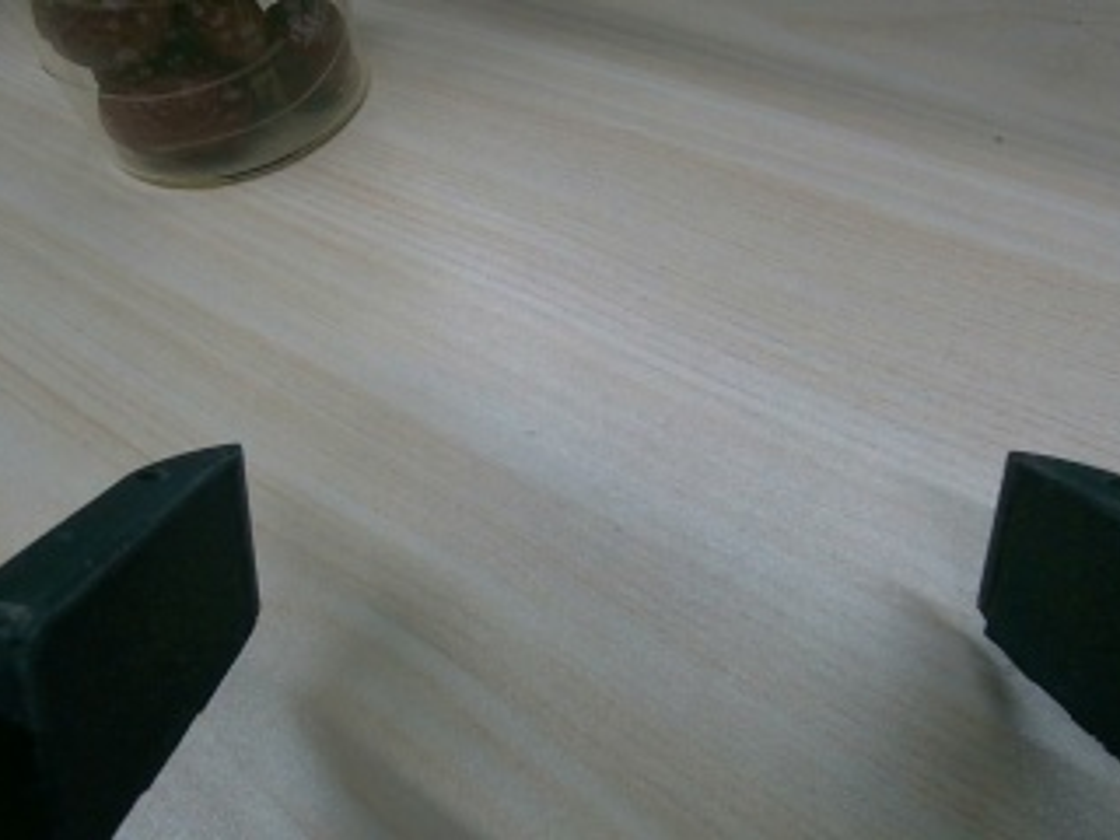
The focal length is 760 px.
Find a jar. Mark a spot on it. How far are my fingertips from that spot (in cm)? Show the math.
Where the fingertips would meet: pixel (608, 463), depth ≈ 11.2 cm
Jar: pixel (218, 82), depth ≈ 14.9 cm
Ahead = object depth - fingertip depth = 14.9 - 11.2 = 3.7 cm
Right of the fingertips ≈ -7.4 cm
Down from the fingertips ≈ -7.3 cm
Straight-line distance = √(ahead² + right² + down²) = √(3.7² + (-7.4)² + (-7.3)²) = 11.0 cm
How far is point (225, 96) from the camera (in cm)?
15.2
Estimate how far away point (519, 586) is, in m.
0.11
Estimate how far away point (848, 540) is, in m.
0.11
